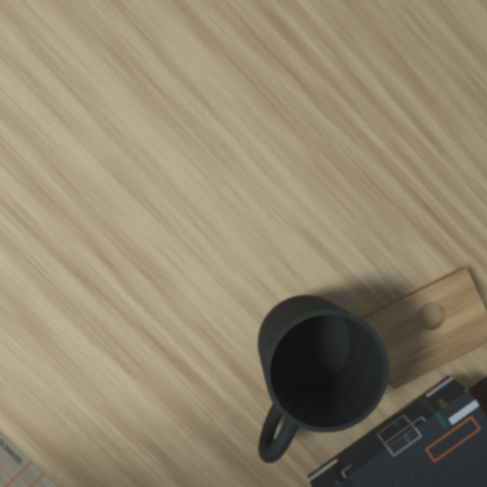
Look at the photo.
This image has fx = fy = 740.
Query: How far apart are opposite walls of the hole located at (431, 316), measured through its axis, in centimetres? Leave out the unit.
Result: 2.0
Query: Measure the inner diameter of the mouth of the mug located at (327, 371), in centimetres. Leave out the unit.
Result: 7.0
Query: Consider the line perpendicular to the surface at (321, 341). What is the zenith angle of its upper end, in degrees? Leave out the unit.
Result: 0
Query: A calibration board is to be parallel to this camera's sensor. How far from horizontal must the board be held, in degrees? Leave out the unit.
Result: 6
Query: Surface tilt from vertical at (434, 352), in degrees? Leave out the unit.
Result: 90
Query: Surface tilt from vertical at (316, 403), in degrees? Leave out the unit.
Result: 2
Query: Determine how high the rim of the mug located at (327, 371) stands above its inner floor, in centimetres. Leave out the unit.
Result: 8.0
